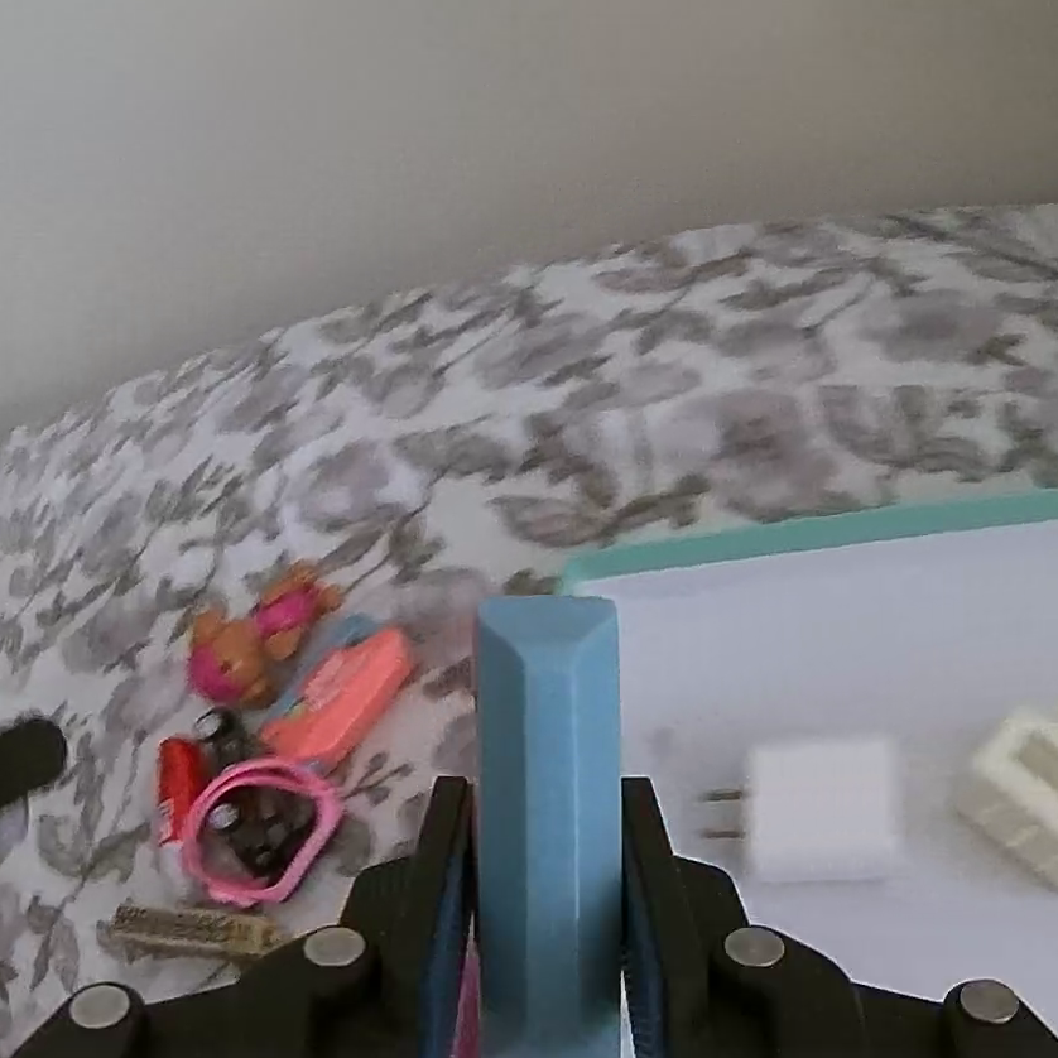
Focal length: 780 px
> How long is the coral clip near column 350, row 698 in reality?
68 mm
> Distance of the blue wedge-shaped block near column 552, row 818 from the lens?
92 mm
> Which of these is closer to the viewer: the coral clip near column 350, row 698 or the cream adapter near column 1043, row 799?
the cream adapter
> Give me the range from the camera to the white plug charger near column 817, row 812.
199 mm
